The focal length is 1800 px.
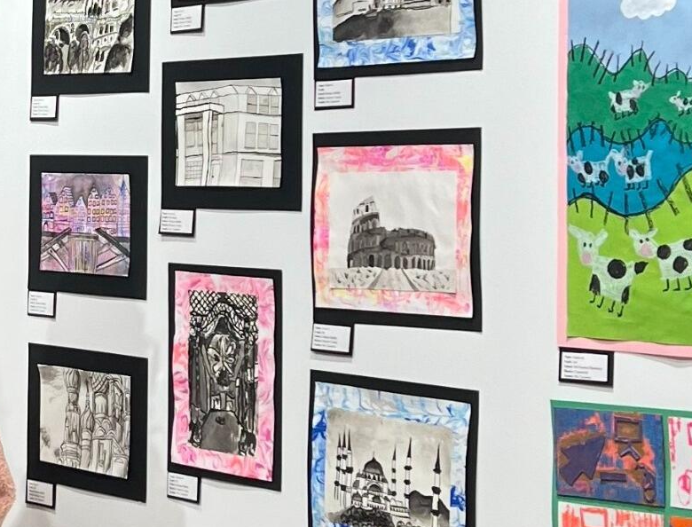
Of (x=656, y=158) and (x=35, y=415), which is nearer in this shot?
(x=656, y=158)

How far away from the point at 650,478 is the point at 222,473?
83 centimetres

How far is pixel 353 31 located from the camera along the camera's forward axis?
267 cm

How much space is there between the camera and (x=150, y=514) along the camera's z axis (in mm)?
3018

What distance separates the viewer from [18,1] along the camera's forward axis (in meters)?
3.27

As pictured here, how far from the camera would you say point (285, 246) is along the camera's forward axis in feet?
9.08

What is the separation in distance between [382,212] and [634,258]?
453 mm

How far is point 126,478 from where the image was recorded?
3.05 m

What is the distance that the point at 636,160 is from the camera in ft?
7.55

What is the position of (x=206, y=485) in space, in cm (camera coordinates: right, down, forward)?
(-23, 36, 291)

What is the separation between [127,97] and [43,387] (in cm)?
56

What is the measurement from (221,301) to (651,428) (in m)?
0.84

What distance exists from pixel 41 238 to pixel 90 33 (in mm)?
378

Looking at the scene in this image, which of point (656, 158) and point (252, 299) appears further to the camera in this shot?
point (252, 299)

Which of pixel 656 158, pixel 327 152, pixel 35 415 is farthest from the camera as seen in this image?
pixel 35 415

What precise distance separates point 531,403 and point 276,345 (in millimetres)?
506

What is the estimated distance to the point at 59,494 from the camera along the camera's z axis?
320 cm

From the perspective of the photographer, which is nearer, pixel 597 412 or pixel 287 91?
pixel 597 412

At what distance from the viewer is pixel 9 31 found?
3286 millimetres

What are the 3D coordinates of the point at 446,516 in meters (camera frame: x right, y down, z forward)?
(0.14, 0.36, 2.53)

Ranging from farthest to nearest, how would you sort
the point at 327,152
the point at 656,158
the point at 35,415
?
the point at 35,415 > the point at 327,152 > the point at 656,158

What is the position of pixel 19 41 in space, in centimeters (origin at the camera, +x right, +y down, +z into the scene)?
(-59, -40, 327)

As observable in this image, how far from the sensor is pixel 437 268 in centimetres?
255
